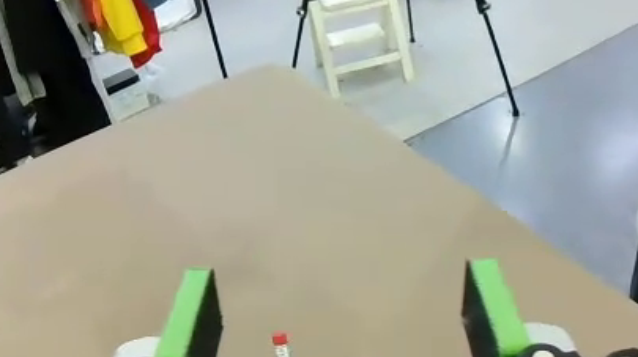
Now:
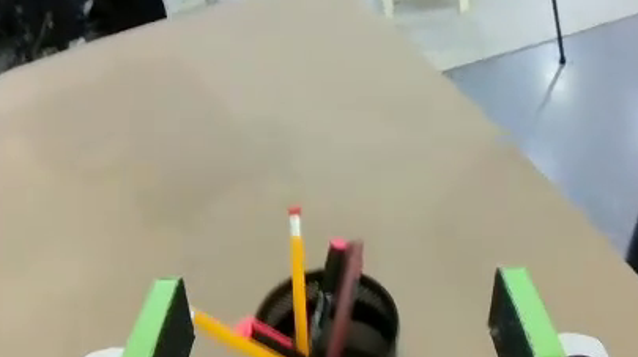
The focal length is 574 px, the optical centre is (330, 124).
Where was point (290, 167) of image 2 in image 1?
[261, 273]
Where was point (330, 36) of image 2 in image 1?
[282, 125]
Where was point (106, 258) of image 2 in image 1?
out of view
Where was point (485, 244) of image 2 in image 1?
hidden
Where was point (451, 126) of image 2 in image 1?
[429, 202]
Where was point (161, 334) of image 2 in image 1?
on the gripper
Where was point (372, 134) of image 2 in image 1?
[345, 224]
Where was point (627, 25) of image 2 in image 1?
[575, 66]
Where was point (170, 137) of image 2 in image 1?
[126, 255]
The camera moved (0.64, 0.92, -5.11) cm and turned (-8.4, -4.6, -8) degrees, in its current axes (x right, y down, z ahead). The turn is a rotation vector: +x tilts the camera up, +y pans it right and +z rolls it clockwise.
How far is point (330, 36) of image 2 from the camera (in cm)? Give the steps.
Match in image 1: (282, 125)
Lens distortion: small
With the camera's turn undone = (282, 125) rotated by (8.4, 4.6, 8) degrees = (334, 37)
Disparity in x = 334 − 330 = 4 px, too small to triangulate
Depth by eye ≈ 77.6 cm
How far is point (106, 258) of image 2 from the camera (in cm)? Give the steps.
Match in image 1: out of view, so can't triangulate
Depth by eye ≈ 49.4 cm
